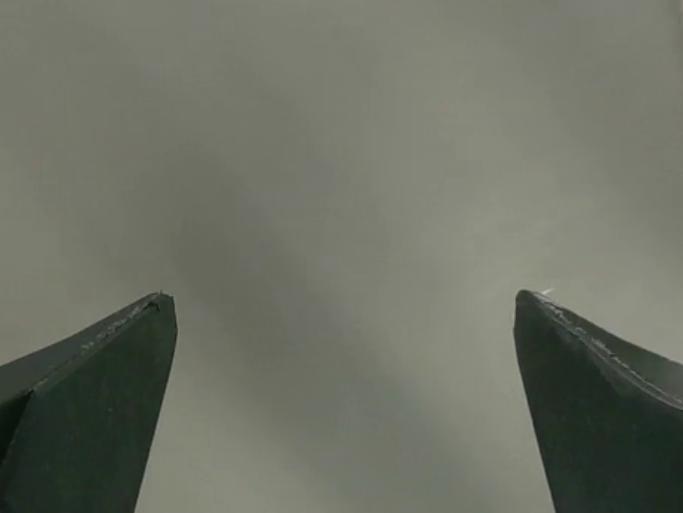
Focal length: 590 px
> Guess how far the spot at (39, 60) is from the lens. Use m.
0.286
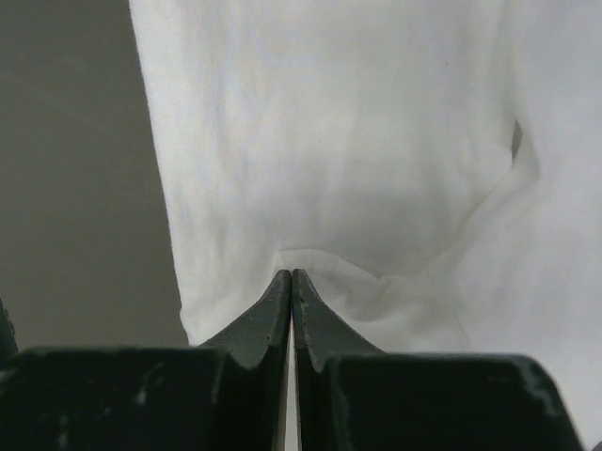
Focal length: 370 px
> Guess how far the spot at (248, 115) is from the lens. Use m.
0.131
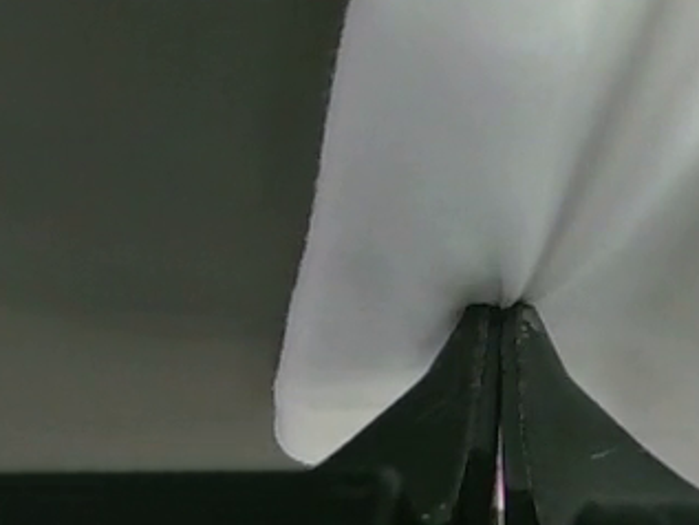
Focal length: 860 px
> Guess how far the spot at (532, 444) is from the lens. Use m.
0.085
